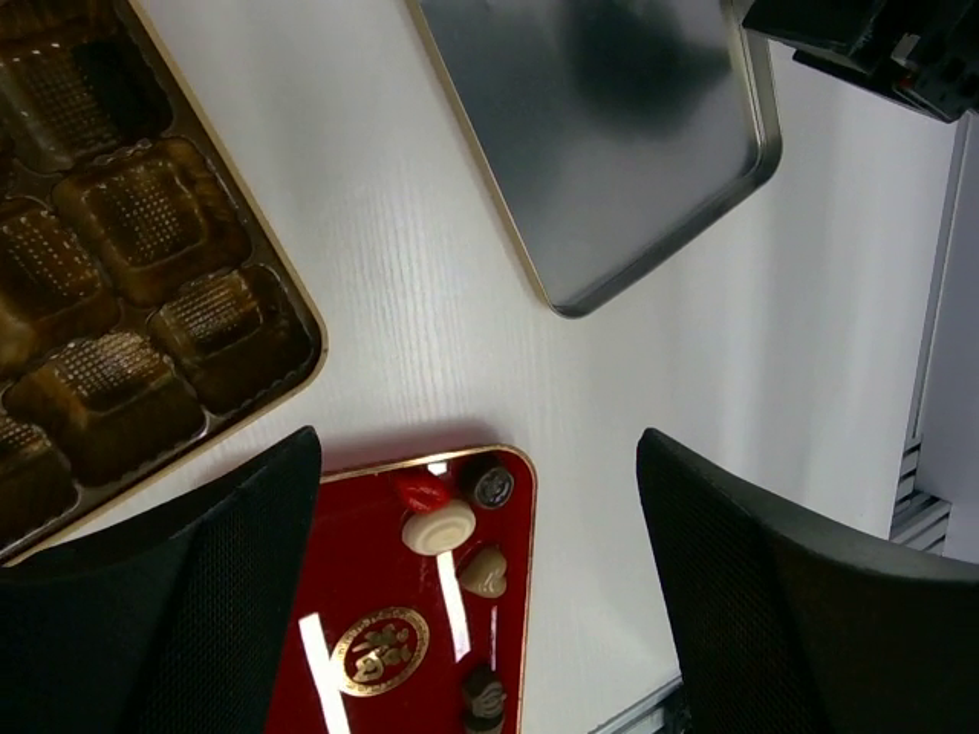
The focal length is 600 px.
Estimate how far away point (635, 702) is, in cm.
45.8
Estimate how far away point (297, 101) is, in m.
0.23
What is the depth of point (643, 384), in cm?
36.6
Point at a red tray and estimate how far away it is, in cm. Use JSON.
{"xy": [369, 592], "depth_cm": 30.9}
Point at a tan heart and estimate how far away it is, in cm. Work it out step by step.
Location: (484, 574)
Edges: (471, 592), (505, 559)
Size in the image = √((505 − 471)² + (592 − 559)²) = 47 px
Actual size ≈ 2.6 cm
Depth = focal length × actual size / size in the image = 600 × 2.6 / 47 = 33.2 cm
